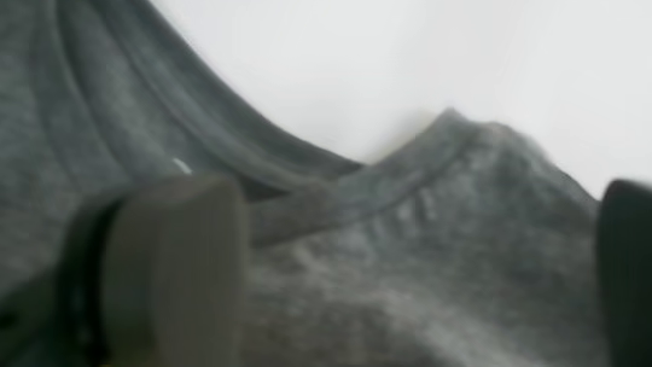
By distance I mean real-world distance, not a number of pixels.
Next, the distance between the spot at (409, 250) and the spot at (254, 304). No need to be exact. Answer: 0.05 m
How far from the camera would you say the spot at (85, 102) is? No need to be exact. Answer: 0.24 m
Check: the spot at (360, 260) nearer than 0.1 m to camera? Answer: No
